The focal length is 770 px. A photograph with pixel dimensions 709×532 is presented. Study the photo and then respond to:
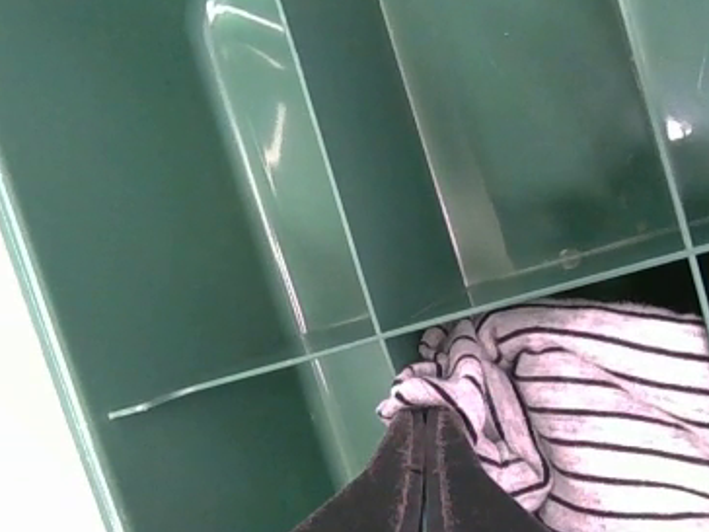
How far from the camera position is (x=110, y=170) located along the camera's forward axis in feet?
0.601

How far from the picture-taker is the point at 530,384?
14.8 cm

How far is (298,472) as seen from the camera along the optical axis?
0.214 metres

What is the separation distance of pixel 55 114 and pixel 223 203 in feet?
0.176

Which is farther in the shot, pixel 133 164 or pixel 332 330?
pixel 332 330

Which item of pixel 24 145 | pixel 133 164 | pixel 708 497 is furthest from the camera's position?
pixel 133 164

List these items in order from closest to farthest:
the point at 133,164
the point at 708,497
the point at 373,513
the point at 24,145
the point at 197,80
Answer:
the point at 373,513 → the point at 708,497 → the point at 24,145 → the point at 133,164 → the point at 197,80

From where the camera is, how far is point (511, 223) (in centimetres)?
20.3

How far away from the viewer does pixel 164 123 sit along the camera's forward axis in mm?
205

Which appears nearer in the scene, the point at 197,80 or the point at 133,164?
the point at 133,164

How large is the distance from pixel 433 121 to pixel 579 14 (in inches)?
1.79

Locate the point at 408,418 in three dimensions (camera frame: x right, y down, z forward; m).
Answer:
(0.010, 0.028, 0.138)

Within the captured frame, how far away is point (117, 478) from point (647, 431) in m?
0.108

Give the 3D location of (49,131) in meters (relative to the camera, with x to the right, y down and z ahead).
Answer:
(-0.064, -0.028, 0.171)

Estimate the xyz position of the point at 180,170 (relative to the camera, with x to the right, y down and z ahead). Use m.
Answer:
(-0.044, -0.024, 0.205)

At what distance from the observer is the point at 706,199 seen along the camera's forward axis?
0.597ft

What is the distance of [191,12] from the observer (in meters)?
0.224

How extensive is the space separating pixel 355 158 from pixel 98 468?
0.279 feet

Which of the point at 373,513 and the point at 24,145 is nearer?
the point at 373,513

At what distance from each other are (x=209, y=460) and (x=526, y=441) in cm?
8.0

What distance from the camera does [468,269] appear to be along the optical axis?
209 mm

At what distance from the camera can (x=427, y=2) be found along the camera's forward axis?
205mm

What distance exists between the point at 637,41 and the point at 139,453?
5.84 inches
